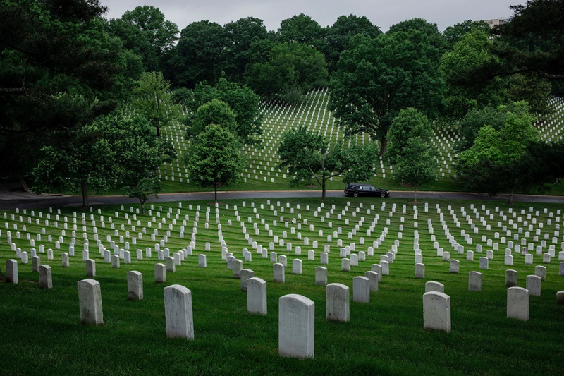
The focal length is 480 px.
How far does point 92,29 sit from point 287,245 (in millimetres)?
30933

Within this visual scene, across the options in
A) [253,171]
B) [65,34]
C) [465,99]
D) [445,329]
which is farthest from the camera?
[465,99]

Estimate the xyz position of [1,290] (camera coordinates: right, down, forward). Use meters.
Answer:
(-6.57, 2.39, 11.27)

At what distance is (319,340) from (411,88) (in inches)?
1867

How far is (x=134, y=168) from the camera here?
3422 centimetres

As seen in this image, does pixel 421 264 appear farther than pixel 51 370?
Yes

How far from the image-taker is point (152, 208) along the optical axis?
3425 centimetres

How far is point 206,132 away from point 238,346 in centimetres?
3321

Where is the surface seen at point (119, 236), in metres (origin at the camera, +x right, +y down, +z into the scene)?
(-8.74, 2.62, 25.94)

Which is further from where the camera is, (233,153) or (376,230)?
(233,153)

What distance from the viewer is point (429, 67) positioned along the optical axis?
2016 inches

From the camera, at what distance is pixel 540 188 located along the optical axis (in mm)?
14258

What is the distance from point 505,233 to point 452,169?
20765 millimetres

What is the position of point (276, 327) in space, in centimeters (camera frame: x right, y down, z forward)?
(-10, 231, 798)

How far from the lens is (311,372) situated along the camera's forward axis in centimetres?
617

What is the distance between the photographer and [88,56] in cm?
1405

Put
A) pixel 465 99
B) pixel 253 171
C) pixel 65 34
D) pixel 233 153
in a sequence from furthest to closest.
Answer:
pixel 465 99 > pixel 253 171 > pixel 233 153 > pixel 65 34

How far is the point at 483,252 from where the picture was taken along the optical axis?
23.9 metres

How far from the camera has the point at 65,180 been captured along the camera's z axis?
32.9 meters

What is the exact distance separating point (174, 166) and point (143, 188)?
18152 millimetres

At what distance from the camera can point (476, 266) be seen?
61.6 ft

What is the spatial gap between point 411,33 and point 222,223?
117ft

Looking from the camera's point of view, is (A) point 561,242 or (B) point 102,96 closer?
(A) point 561,242
